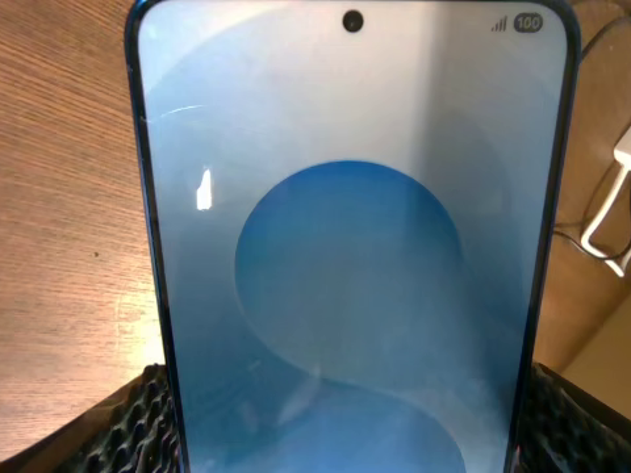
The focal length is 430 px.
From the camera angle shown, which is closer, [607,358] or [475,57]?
[475,57]

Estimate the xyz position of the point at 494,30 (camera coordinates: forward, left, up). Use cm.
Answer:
(7.1, -3.1, 3.6)

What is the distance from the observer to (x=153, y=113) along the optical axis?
0.079m

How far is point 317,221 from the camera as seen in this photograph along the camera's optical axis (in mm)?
84

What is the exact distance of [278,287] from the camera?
88 mm

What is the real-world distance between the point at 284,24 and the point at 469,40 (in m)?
0.032

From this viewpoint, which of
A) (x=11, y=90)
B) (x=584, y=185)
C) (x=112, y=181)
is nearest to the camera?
(x=11, y=90)

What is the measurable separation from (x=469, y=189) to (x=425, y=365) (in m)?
0.039

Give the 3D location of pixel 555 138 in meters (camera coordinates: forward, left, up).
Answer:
(0.075, -0.044, 0.018)

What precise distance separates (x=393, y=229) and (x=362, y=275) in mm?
11

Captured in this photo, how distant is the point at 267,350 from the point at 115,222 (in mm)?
166

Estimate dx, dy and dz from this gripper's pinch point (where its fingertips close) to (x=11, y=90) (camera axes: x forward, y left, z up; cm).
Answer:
(8.3, 12.7, 9.2)

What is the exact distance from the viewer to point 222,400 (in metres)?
0.096

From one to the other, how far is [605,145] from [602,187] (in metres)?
0.064

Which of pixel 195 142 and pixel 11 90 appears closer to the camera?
pixel 195 142

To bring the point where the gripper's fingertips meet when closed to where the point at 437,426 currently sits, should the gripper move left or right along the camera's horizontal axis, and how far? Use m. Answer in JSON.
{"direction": "right", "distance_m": 0.020}

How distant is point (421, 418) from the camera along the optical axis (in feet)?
0.309

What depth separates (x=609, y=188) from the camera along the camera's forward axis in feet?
1.542

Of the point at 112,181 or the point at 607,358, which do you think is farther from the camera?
the point at 607,358

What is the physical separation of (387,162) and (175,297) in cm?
5.0

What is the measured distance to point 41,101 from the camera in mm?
185

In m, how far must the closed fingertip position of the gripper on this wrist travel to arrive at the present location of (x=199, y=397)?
0.033

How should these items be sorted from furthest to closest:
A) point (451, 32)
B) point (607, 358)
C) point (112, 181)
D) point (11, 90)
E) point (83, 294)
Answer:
point (607, 358), point (83, 294), point (112, 181), point (11, 90), point (451, 32)

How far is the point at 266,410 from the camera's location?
0.096m

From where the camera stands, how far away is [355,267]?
0.281 feet

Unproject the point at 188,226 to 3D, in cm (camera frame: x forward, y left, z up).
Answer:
(8.5, 2.4, 0.2)

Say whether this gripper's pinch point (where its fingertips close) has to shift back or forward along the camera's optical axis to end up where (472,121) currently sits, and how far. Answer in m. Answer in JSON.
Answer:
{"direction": "back", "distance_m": 0.019}
